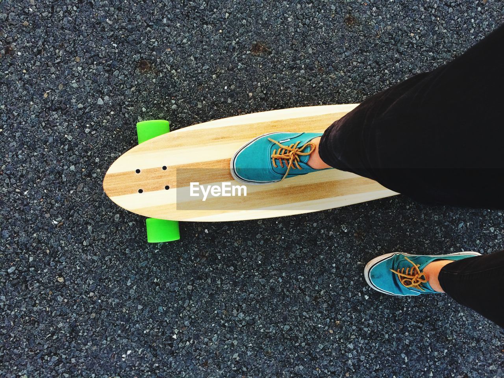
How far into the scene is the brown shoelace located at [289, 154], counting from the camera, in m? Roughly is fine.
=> Roughly 0.78m from the viewpoint.
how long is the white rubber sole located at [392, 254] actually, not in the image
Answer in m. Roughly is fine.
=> It's 0.26m long.
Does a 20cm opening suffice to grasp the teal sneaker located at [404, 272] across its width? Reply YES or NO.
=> YES
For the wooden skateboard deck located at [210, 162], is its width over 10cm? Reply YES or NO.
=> YES
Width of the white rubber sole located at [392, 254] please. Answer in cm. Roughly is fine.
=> Probably around 10cm.
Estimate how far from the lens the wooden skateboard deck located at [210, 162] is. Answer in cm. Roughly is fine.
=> Around 84cm.
